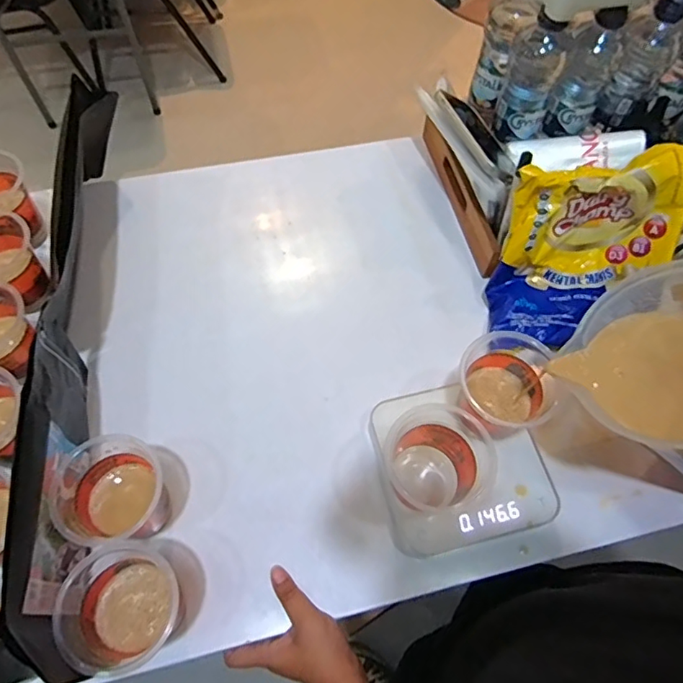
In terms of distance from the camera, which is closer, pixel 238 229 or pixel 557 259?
pixel 557 259

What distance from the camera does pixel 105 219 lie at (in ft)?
2.30

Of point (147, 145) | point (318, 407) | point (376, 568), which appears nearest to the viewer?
point (376, 568)

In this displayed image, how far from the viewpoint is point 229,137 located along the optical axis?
2.08 m

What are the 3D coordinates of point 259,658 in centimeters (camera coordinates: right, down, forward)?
(-7.7, 29.5, 49.0)

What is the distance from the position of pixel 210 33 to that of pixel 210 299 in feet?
7.11

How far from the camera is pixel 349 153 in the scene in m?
0.78

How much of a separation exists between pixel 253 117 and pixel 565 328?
1.92m

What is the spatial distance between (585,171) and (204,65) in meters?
2.07

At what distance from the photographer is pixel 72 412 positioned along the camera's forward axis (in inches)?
20.14

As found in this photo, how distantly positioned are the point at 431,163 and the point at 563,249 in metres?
0.25

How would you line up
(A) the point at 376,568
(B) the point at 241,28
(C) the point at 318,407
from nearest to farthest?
1. (A) the point at 376,568
2. (C) the point at 318,407
3. (B) the point at 241,28

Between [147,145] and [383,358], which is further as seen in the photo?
[147,145]

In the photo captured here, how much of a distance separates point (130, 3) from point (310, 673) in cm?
228.1

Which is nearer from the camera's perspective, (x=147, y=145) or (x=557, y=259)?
(x=557, y=259)

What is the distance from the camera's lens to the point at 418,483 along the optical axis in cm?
52.8

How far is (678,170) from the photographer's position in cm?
54.4

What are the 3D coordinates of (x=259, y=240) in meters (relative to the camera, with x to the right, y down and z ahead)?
(-0.107, -0.132, 0.687)

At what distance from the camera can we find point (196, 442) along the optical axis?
56.6cm

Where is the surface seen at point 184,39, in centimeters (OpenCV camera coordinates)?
(-64.1, -123.6, 215.6)

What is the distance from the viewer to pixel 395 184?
75.0 cm

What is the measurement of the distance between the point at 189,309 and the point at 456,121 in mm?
389

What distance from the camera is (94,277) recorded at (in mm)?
654
